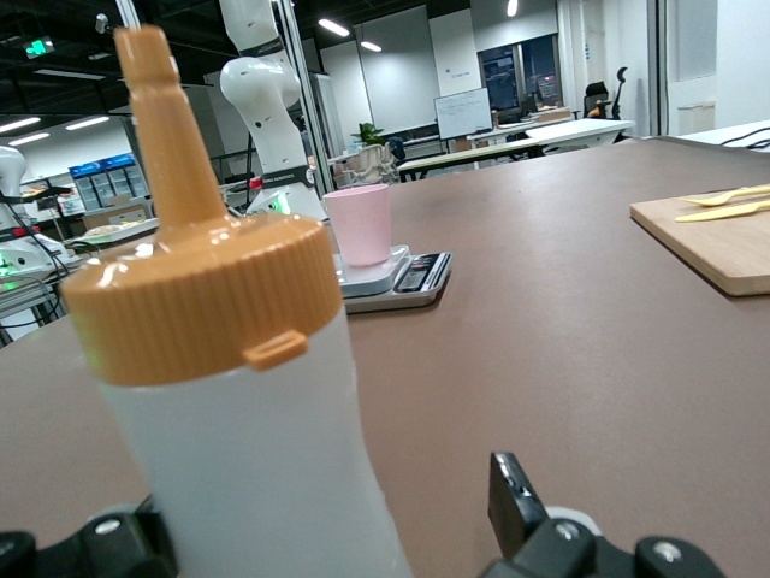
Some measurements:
Which wording, farther from or closer to, turns 'the pink cup is ___ the lens than the bottle located at <212, 330>' into an incorrect statement?
Answer:
Closer to
Looking from the bottom of the picture upward, is the bottle located at <212, 330> seen later than the pink cup?
Answer:
No
